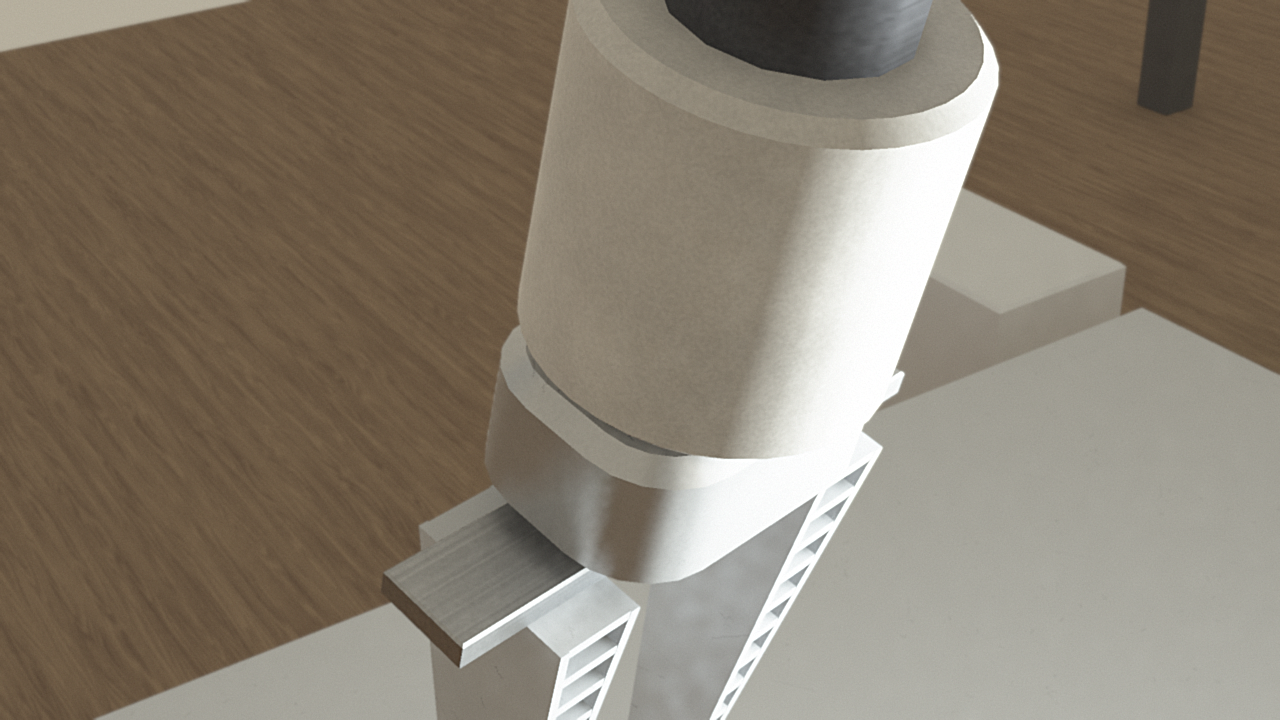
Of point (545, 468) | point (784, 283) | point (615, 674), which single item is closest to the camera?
point (784, 283)

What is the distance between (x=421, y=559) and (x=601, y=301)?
5.9cm

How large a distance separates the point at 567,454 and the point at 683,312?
0.04 m

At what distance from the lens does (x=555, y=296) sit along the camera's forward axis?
27.5cm

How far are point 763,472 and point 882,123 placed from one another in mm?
74

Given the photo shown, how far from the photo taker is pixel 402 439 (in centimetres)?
249.6

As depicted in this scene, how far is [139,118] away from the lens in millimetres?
3626

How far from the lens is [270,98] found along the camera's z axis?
3.71 metres

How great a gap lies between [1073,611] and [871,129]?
2.709ft

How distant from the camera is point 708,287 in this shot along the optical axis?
255mm

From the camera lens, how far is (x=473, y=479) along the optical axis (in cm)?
240.0

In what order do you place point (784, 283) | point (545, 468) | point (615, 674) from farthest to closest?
point (615, 674) → point (545, 468) → point (784, 283)

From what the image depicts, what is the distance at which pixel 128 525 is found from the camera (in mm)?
2324

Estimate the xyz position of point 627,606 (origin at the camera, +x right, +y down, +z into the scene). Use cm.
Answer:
(-0.2, 4.3, 30.1)

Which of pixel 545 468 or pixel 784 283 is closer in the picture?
pixel 784 283

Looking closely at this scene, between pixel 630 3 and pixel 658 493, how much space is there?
78mm

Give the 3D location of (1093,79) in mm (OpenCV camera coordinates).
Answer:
(955, -591, 3681)

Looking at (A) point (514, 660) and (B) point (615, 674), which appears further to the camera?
(B) point (615, 674)

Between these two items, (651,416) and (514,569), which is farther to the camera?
(514,569)

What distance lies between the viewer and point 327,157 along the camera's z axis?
3.42 meters

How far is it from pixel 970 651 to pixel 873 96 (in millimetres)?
784

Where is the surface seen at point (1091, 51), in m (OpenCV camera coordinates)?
(0.990, -0.676, 3.831)

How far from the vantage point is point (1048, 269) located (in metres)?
1.66
